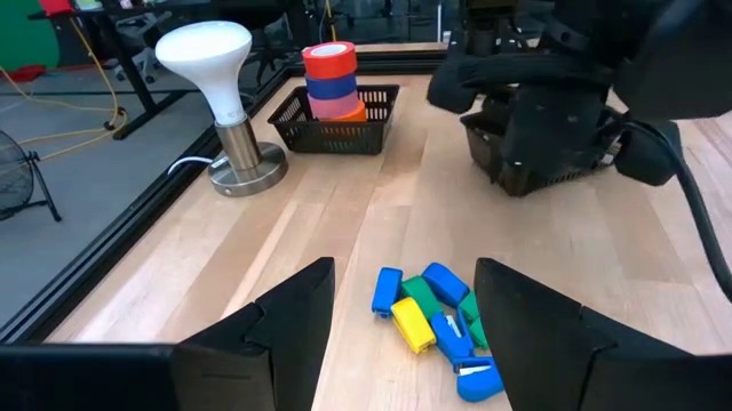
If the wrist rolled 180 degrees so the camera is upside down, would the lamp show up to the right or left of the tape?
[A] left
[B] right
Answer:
B
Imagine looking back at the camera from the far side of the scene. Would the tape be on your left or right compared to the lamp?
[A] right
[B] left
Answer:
B
